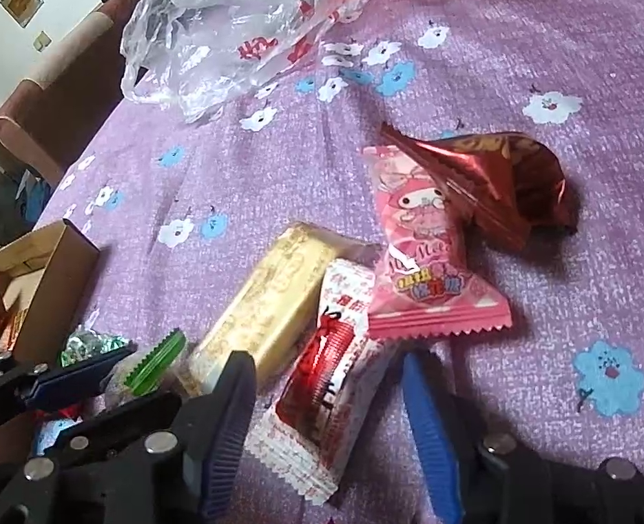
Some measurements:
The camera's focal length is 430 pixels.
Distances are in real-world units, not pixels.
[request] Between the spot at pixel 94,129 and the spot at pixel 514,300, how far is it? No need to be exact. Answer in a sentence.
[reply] The real-world distance between the spot at pixel 514,300 and the spot at pixel 94,129 is approximately 60 inches.
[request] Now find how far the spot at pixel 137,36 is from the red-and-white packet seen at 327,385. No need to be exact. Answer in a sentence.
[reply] A straight line from the red-and-white packet seen at 327,385 to the spot at pixel 137,36 would be 13 inches long.
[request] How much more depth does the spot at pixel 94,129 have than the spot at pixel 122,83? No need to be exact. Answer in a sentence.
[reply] The additional distance from the camera to the spot at pixel 94,129, beyond the spot at pixel 122,83, is 38 inches.
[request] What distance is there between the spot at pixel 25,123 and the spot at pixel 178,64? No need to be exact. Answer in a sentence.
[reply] The estimated distance from the spot at pixel 178,64 to the spot at pixel 25,123 is 45 inches.
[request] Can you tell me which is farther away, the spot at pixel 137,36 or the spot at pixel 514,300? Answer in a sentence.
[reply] Of the spot at pixel 137,36 and the spot at pixel 514,300, the one with the larger depth is the spot at pixel 137,36.
